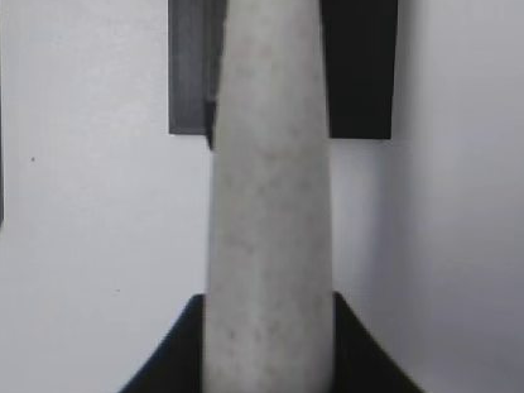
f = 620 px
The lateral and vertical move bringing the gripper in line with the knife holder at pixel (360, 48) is 3.4 cm to the right and 3.7 cm up.
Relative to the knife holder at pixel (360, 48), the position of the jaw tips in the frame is lower.
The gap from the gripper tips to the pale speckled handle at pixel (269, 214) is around 4.5 cm.
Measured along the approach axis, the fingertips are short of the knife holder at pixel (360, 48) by 11.5 cm.
